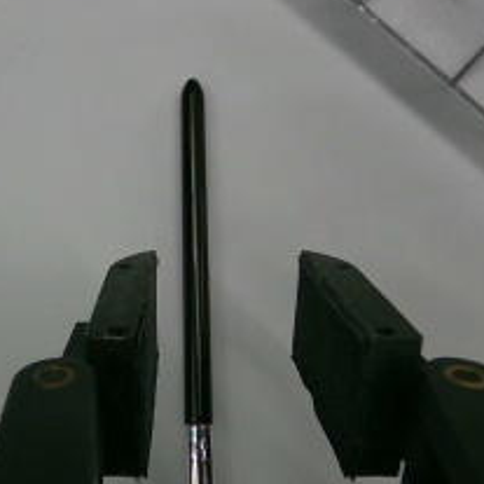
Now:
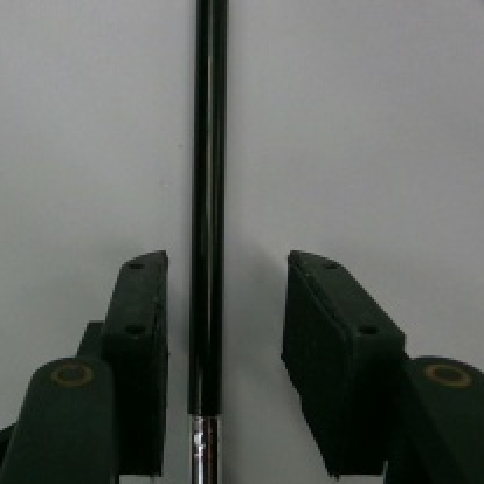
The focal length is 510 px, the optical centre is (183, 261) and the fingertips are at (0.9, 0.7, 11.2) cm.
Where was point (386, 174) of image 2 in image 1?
[342, 226]
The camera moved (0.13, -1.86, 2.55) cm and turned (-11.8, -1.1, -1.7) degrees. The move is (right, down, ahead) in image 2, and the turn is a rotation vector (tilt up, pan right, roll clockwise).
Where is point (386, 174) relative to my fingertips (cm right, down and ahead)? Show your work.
Same point in image 1: (342, 226)
Lens distortion: small
With the camera's turn undone = (342, 226) rotated by (11.8, 1.1, 1.7) degrees = (361, 122)
Shift in y = 122 − 174 = -52 px
Pixels from centre = 122 − 261 = -139 px
Depth = (focal length × move down − pixels from centre × move ahead) ÷ shift = (510 × (-1.86) − (-139) × 2.55) ÷ (-52) = (-948.6 − (-354.45)) ÷ (-52) = -594.15 ÷ (-52) = 11.4 cm
Right of the camera = (x − centre x) × depth ÷ focal length = (386 − 183) × 11.4 ÷ 510 = 4.5 cm
Down from the camera = (y − centre y) × depth ÷ focal length = (174 − 261) × 11.4 ÷ 510 = -1.9 cm
From the fingertips = (right, down, depth) − fingertips = (4.5, -1.9, 11.4) − (0.9, 0.7, 11.2) = (3.6, -2.6, 0.2) cm
Between the fingers? no
